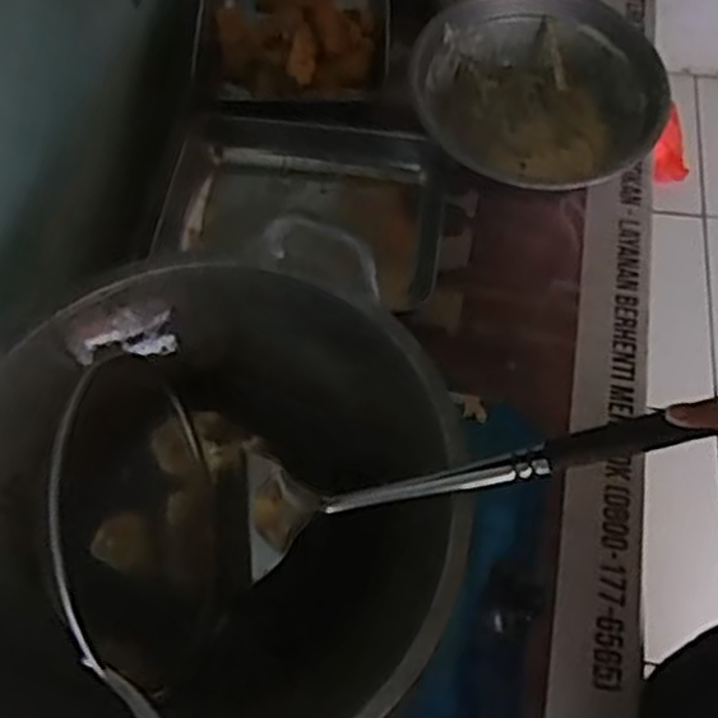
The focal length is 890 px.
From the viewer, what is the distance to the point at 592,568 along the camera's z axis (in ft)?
2.323

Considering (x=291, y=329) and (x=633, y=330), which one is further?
(x=633, y=330)

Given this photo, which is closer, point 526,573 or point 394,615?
point 394,615

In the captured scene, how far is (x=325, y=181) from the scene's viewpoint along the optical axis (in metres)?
0.875

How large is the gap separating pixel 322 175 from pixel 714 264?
1.003 m

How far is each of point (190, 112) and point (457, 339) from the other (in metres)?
0.341

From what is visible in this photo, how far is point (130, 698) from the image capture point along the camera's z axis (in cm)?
45.5

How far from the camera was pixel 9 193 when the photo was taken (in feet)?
2.297

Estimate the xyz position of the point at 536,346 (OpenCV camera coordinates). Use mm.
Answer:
(161, -12, 801)

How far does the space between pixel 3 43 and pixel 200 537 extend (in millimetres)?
402

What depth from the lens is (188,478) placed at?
614 millimetres

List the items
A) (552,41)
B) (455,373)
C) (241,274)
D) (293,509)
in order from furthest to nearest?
(552,41) → (455,373) → (241,274) → (293,509)

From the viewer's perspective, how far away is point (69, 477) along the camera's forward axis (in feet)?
2.035

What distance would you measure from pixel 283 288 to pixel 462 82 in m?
0.402

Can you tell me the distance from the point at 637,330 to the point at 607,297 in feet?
0.132

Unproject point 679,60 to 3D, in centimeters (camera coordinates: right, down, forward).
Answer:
(63.6, -59.2, 170.6)

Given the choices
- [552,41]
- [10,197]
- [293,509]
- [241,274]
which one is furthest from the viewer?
[552,41]

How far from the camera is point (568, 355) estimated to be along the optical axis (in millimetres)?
791

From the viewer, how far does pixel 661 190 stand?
5.369ft

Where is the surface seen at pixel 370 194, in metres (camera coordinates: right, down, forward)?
(0.012, -0.164, 0.872)

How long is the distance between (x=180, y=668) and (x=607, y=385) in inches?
16.57

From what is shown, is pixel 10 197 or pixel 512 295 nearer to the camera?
pixel 10 197

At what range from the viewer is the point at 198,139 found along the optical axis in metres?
0.862
